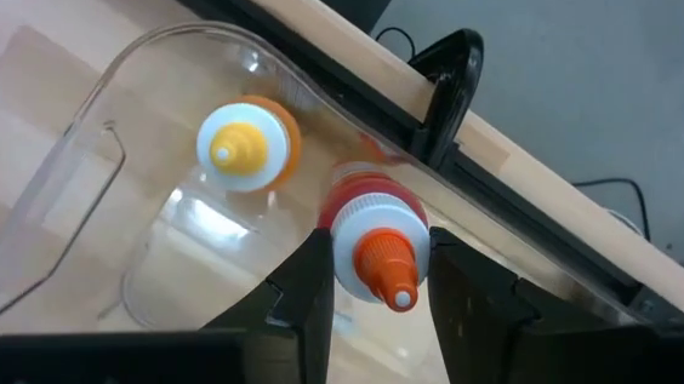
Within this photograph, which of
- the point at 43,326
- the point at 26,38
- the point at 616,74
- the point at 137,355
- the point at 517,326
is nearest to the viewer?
the point at 137,355

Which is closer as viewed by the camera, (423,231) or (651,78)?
(423,231)

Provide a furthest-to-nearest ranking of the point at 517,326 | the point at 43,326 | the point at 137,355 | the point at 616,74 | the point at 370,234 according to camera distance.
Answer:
1. the point at 616,74
2. the point at 43,326
3. the point at 370,234
4. the point at 517,326
5. the point at 137,355

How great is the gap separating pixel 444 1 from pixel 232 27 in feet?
3.286

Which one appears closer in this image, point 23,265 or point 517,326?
point 517,326

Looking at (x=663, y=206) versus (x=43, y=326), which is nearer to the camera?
(x=43, y=326)

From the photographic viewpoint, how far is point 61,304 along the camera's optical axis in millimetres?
218

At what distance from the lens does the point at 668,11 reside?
42.62 inches

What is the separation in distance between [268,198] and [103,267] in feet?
0.320

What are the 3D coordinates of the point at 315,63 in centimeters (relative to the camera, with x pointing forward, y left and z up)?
(19.6, 1.3, 6.4)

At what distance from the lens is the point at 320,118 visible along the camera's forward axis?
214 millimetres

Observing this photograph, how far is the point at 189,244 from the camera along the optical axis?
21.9 cm

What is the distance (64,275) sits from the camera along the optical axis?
0.709 ft

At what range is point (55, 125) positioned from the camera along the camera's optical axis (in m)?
0.205

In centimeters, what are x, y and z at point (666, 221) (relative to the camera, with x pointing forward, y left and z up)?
(117.6, -99.2, -8.9)

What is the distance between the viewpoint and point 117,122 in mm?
207

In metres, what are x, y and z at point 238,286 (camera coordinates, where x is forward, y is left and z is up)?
(0.226, 0.059, -0.054)

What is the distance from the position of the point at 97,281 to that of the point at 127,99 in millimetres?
101

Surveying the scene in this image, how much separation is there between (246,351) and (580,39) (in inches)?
51.84

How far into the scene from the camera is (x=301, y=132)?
0.215 metres

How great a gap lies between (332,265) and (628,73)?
4.437 ft

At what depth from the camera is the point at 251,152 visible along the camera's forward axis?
114 millimetres

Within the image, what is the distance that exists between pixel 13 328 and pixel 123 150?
0.382 ft
